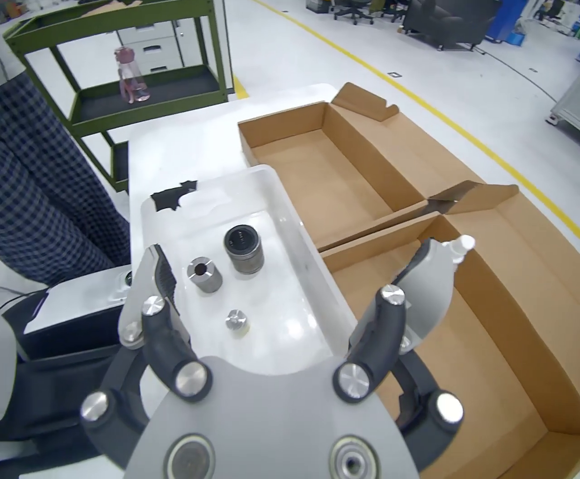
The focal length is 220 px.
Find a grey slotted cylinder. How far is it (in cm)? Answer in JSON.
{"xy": [205, 274], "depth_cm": 29.5}
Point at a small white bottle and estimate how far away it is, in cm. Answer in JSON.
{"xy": [461, 245], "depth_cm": 20.6}
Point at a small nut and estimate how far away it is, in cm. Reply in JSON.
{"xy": [238, 322], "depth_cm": 27.0}
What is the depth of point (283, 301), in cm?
32.4
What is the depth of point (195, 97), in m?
0.88
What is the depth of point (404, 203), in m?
0.37
